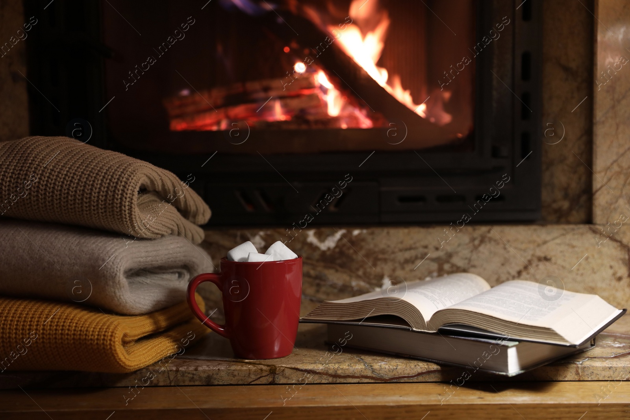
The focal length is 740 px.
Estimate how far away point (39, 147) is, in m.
0.742
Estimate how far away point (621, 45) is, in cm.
99.6
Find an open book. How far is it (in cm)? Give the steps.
Position in the image: (482, 308)
Endpoints: (303, 318), (620, 315)
Size in pixels = √((620 - 303)² + (318 - 315)²) = 317 px
Real size ≈ 32.6 cm
Depth = focal length · real size / size in pixels = 740 · 32.6 / 317 = 76.1 cm
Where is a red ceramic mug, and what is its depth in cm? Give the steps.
Position in the image: (256, 306)
Endpoints: (204, 273), (295, 337)
Size in pixels = √((295 - 204)² + (337 - 273)²) = 111 px
Real size ≈ 11.2 cm
Depth = focal length · real size / size in pixels = 740 · 11.2 / 111 = 74.7 cm
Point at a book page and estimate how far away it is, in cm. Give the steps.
Position in the image: (430, 293)
Endpoints: (332, 302), (489, 285)
Size in pixels = √((489 - 332)² + (302 - 285)²) = 158 px
Real size ≈ 17.2 cm
Depth = focal length · real size / size in pixels = 740 · 17.2 / 158 = 80.6 cm
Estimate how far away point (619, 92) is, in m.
1.000
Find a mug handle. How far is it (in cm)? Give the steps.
Position in the image: (195, 305)
Endpoints: (199, 274), (219, 334)
Size in pixels = √((219 - 199)² + (334 - 274)²) = 63 px
Real size ≈ 6.4 cm
Depth = focal length · real size / size in pixels = 740 · 6.4 / 63 = 75.2 cm
